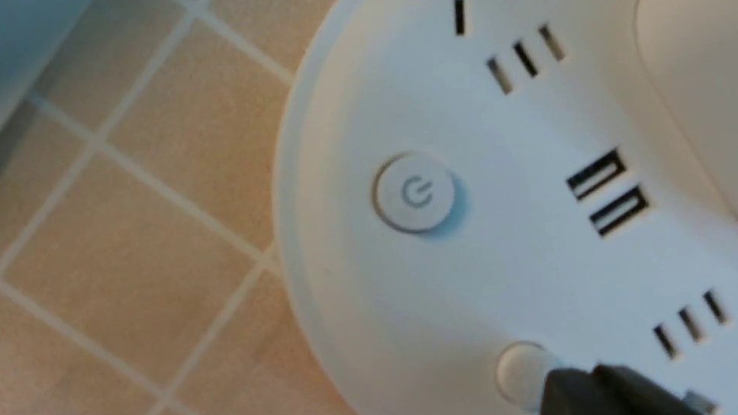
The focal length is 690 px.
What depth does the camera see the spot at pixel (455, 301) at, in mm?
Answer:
I'd estimate 135 mm.
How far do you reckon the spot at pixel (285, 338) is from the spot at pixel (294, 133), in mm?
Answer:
Looks like 51 mm.
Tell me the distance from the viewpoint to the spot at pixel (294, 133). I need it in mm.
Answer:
About 137 mm.
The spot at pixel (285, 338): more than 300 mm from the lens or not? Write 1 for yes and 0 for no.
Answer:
0
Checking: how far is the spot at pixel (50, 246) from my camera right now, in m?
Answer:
Maybe 0.155 m.
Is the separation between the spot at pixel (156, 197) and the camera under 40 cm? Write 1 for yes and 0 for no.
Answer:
1
